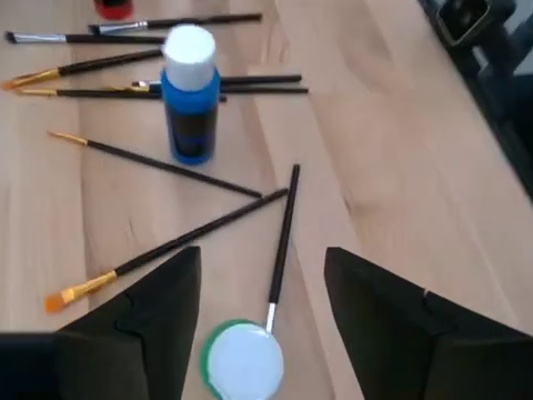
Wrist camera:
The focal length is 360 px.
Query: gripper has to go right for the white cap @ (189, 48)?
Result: No.
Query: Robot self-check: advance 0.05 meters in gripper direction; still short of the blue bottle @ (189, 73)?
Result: Yes.
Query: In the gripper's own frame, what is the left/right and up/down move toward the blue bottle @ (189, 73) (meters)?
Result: It's 0.03 meters left and 0.05 meters up in the gripper's frame.
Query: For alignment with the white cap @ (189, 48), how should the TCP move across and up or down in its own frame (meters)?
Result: The sideways and vertical offset from the gripper's axis to the white cap @ (189, 48) is 0.03 meters left and 0.07 meters up.
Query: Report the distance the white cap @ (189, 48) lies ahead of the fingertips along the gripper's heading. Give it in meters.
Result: 0.09 meters forward.
